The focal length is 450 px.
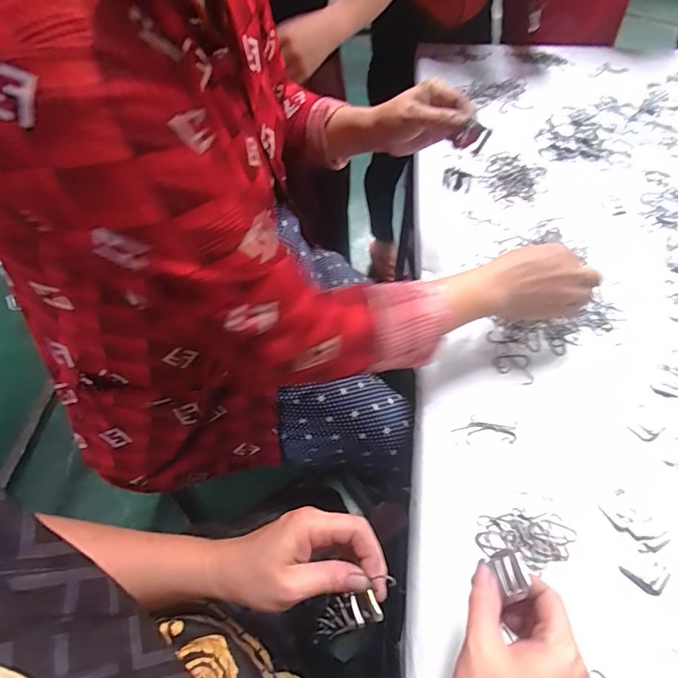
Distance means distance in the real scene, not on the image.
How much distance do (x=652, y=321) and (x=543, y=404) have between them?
0.198m

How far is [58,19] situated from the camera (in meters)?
0.213

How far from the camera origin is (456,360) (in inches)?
20.08

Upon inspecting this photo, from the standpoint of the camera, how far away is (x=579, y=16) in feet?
3.232

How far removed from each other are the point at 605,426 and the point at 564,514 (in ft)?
0.362

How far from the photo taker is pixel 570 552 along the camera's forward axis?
389mm

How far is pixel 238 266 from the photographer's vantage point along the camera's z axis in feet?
0.961

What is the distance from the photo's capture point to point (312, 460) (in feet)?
2.081

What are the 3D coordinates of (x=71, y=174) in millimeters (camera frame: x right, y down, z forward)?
(-143, -87, 241)

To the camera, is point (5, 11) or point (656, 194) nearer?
point (5, 11)

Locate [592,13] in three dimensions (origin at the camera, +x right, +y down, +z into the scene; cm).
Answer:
(55.3, -71.0, 99.1)

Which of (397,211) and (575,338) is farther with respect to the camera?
(397,211)

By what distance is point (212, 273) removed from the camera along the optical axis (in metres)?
0.286

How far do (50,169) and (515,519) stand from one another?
43.3 cm

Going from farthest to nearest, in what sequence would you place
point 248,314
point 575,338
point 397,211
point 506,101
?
point 397,211 → point 506,101 → point 575,338 → point 248,314

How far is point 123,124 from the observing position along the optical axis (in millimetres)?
230

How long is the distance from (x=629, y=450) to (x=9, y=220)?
564mm

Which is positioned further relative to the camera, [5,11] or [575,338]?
[575,338]

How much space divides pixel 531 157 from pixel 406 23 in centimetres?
70.0

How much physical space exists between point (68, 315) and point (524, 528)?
1.505 feet

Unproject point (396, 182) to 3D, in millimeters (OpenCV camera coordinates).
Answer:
(194, -530, 1536)

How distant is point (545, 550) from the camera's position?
0.389 m

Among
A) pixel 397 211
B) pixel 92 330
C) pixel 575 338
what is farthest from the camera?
pixel 397 211
